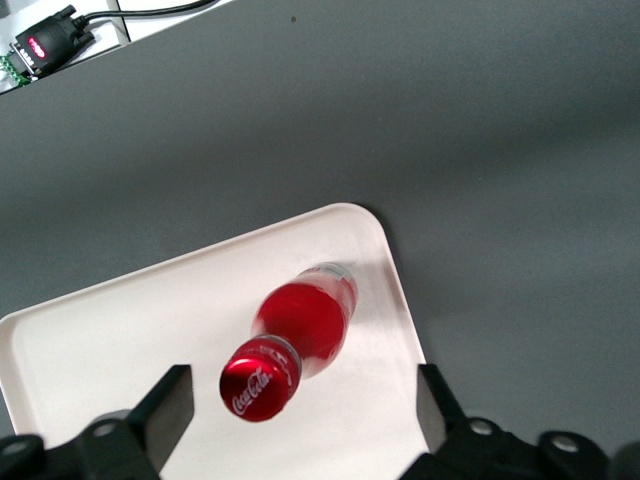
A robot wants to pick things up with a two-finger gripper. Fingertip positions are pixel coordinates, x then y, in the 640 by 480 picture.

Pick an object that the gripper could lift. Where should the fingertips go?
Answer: [[228, 326], [319, 392]]

